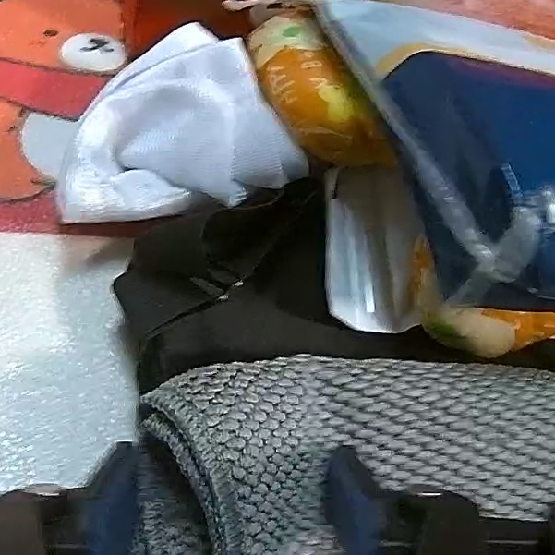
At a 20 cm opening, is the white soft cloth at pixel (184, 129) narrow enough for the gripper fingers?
Yep.
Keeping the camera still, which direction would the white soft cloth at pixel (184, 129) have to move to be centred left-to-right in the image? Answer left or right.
right
